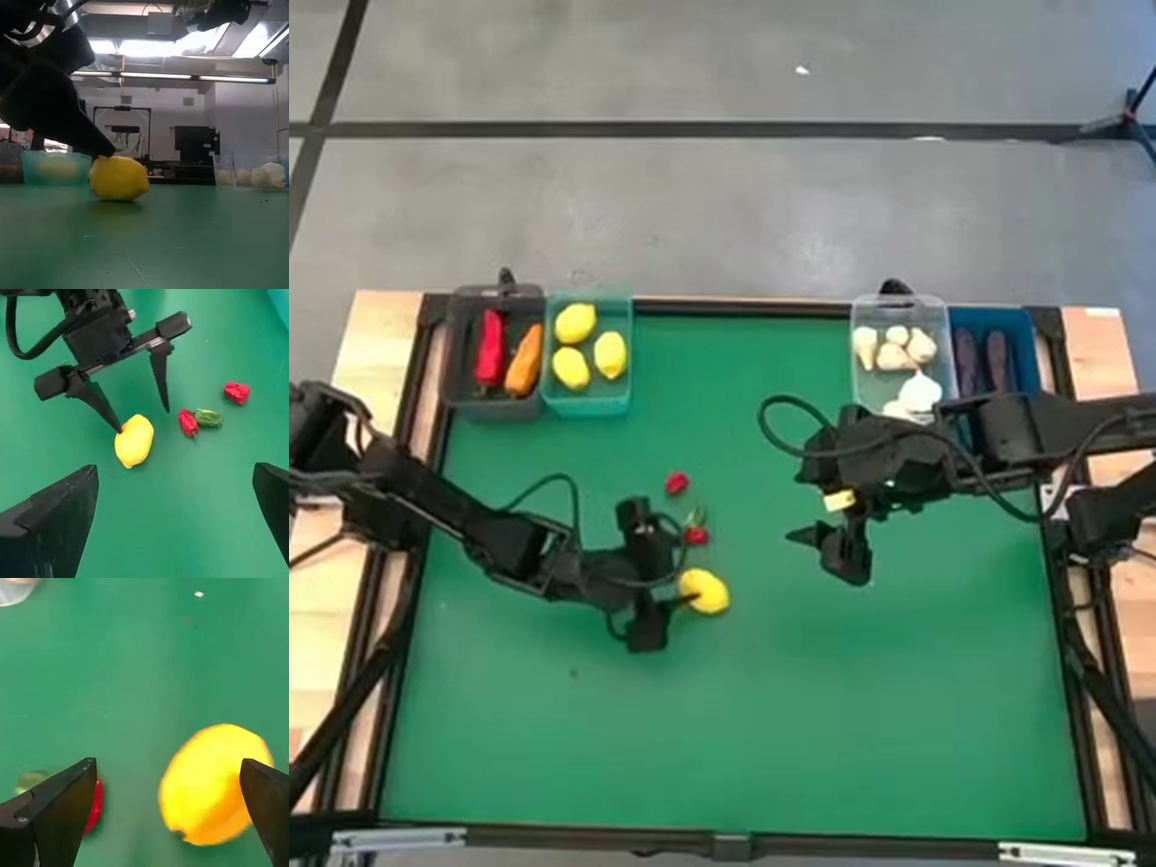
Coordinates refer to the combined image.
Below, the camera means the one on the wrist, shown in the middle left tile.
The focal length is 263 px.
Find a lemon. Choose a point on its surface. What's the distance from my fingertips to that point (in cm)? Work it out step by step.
Where the fingertips would meet: pixel (171, 477), depth ~ 10.9 cm
Lemon: pixel (134, 440), depth ~ 34.0 cm
Ahead = object depth - fingertip depth = 34.0 - 10.9 = 23.1 cm
Right of the fingertips ~ -2.5 cm
Down from the fingertips ~ -0.8 cm
Total distance = sqrt(ahead**2 + right**2 + down**2) = sqrt(23.1**2 + (-2.5)**2 + (-0.8)**2) = 23.2 cm
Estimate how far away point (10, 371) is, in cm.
44.9
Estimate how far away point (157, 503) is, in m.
0.343
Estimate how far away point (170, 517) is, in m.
0.335
